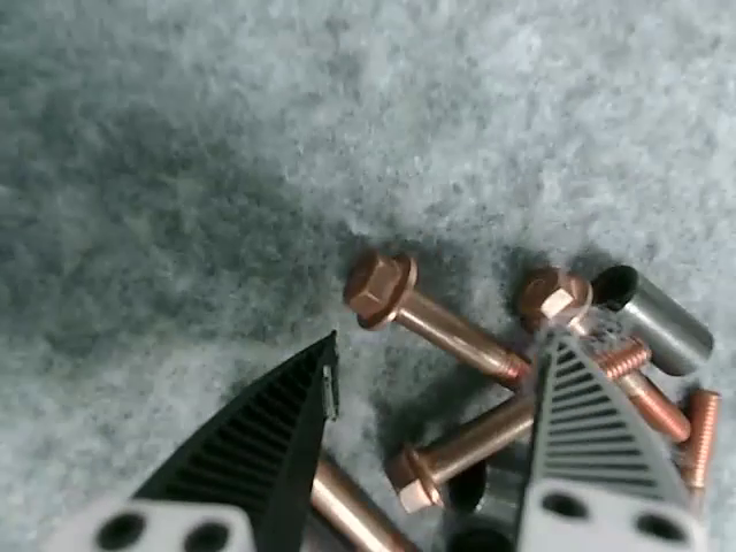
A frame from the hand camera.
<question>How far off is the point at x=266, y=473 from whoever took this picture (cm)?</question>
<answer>About 8.7 centimetres</answer>
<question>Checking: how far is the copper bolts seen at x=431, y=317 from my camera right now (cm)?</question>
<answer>About 12.4 centimetres</answer>
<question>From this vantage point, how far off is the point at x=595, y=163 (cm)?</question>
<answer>About 14.2 centimetres</answer>
